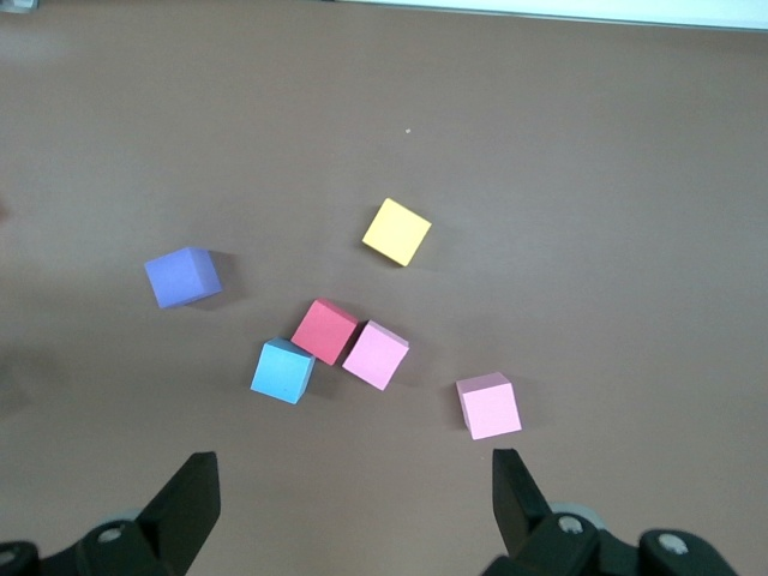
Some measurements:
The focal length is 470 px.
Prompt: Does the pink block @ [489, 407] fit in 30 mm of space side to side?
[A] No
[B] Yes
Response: A

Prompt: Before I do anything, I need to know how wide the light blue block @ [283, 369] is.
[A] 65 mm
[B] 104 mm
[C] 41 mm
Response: A

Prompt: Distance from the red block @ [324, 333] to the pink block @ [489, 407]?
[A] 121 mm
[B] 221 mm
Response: B

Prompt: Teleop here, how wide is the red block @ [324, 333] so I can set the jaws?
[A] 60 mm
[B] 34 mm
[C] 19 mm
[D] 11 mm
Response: A

